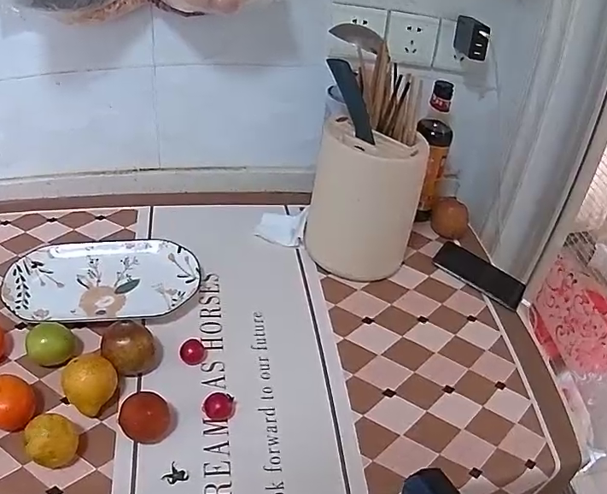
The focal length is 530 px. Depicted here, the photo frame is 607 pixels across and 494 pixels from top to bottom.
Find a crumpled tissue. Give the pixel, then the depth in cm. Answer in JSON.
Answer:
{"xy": [281, 229], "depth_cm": 82.7}

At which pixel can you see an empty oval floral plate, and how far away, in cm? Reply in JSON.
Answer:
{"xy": [101, 281], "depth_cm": 68.8}

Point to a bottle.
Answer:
(439, 144)

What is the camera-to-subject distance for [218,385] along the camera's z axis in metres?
0.59

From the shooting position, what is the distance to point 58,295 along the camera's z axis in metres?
0.66

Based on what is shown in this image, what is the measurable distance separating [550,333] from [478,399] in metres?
0.40

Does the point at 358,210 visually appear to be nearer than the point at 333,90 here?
Yes

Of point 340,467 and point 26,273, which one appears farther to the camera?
point 26,273

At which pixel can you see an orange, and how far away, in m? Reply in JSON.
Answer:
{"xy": [8, 402], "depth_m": 0.478}

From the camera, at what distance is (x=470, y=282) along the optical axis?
2.626 ft

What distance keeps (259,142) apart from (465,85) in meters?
0.37

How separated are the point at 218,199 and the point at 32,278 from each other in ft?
1.13

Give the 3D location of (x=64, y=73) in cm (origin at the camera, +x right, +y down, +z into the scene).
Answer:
(-34.9, -27.7, 71.9)

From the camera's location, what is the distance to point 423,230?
90.2 cm

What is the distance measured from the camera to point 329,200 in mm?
721

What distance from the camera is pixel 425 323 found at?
723 millimetres

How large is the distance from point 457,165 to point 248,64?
16.91 inches

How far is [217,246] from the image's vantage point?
0.79m

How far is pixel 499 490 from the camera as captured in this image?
55.5 cm

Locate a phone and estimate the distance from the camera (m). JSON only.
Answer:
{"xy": [480, 274], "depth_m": 0.814}

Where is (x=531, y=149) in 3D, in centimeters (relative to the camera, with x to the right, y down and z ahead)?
(37.8, -16.6, 80.0)

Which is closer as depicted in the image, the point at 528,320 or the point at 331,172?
the point at 331,172
